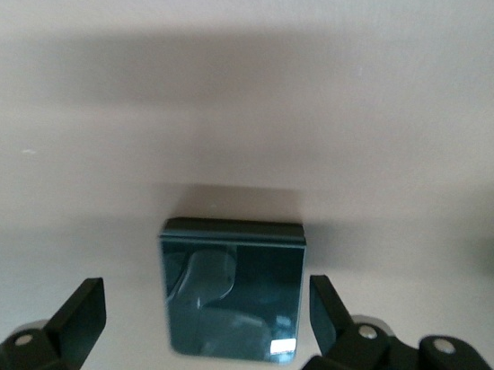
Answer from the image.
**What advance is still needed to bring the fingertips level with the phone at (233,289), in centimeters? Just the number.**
1.3

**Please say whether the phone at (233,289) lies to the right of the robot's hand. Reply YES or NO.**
YES

